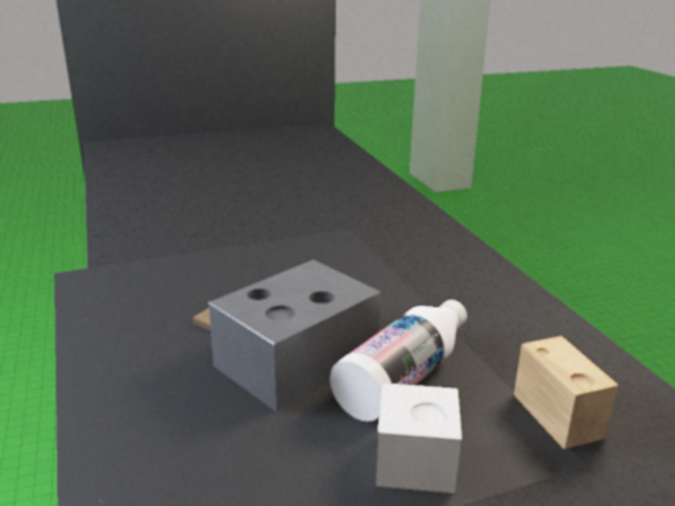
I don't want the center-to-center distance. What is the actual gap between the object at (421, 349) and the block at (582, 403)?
0.07 metres
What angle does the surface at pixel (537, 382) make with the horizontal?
90°
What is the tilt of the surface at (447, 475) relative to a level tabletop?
90°
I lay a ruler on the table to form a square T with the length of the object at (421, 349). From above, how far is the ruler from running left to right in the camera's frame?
38°
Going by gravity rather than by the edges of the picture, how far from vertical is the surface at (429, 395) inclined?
88°
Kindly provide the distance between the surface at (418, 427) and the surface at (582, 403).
0.15 metres
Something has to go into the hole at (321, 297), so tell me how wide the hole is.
0.03 metres
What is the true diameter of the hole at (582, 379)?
0.02 metres
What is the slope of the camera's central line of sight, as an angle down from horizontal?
26°
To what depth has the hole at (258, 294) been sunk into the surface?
0.01 metres
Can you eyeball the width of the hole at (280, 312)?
0.03 metres
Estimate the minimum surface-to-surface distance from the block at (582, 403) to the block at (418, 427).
0.09 metres
